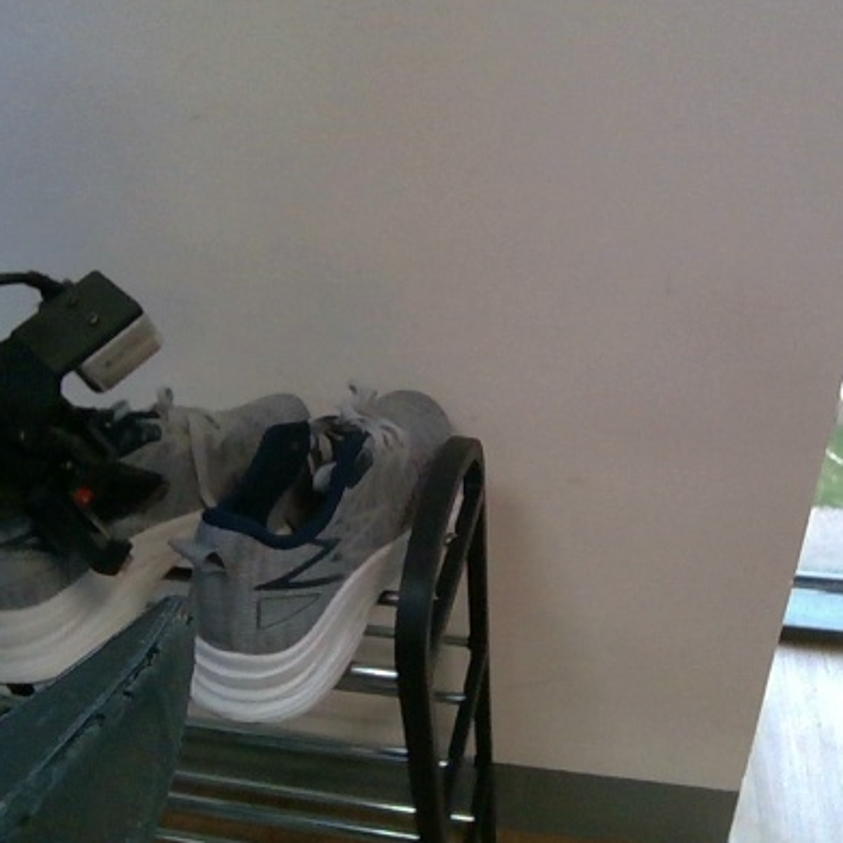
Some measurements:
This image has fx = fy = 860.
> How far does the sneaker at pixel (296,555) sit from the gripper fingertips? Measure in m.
0.333 meters
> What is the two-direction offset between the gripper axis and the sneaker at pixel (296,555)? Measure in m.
left by 0.099 meters, then down by 0.190 meters
